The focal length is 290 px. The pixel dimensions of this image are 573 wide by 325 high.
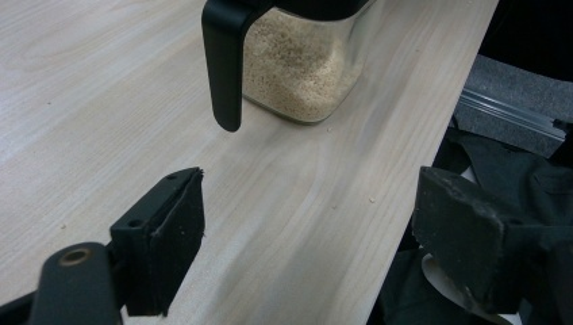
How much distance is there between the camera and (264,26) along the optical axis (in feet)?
0.486

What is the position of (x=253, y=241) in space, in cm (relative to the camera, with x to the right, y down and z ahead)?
(-1.5, 3.6, 13.6)

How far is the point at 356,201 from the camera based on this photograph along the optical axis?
5.88 inches

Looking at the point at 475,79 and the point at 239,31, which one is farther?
the point at 475,79

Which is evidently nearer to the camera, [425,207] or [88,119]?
[425,207]

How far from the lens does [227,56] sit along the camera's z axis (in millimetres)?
115

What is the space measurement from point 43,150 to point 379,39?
0.230m

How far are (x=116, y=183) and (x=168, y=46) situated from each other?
0.112m

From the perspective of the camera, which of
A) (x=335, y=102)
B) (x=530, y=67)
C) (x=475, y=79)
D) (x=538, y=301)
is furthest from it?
(x=475, y=79)

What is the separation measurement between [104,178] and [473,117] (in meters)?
1.111

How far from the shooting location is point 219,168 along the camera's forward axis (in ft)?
0.513

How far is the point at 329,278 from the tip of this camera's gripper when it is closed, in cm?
4.6

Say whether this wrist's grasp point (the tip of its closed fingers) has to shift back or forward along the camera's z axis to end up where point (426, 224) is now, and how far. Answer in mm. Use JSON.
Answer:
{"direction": "back", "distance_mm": 23}

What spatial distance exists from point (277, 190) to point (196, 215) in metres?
0.064

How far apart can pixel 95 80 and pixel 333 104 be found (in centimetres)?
15.3

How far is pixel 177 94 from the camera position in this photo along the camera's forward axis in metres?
0.184

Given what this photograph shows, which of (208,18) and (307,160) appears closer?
(208,18)

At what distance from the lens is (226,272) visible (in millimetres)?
128

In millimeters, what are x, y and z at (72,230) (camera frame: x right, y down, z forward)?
(-99, 31, 135)

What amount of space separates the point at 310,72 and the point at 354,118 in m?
0.043

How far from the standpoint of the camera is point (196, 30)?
222 mm

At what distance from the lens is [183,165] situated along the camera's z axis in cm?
15.6

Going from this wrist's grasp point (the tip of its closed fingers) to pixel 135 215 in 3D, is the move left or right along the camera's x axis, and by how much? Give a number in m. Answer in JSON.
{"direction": "left", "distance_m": 0.045}

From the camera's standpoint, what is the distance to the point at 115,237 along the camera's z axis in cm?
6.4

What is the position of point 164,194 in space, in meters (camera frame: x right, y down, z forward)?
(-0.033, 0.008, 0.078)

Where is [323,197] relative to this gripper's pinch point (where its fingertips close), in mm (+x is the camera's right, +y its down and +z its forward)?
(9, 10, 36)

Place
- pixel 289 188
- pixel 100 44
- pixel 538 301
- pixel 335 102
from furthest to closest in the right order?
pixel 100 44, pixel 335 102, pixel 289 188, pixel 538 301
